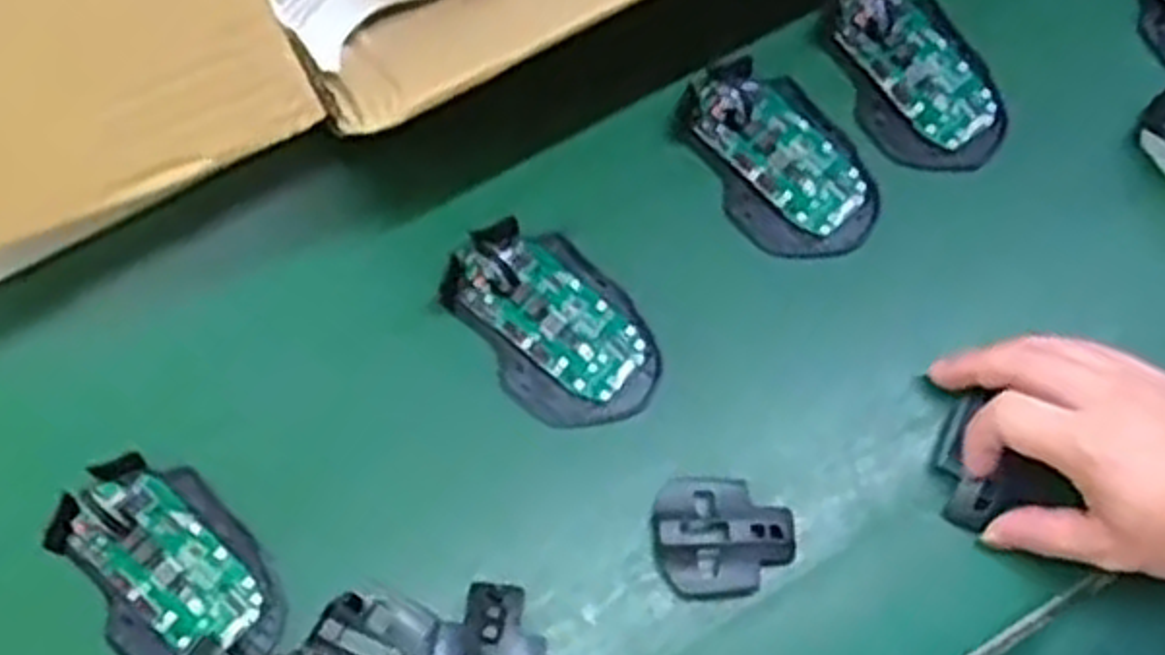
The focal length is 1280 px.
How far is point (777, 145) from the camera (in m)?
0.65
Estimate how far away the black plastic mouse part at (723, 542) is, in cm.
60.1
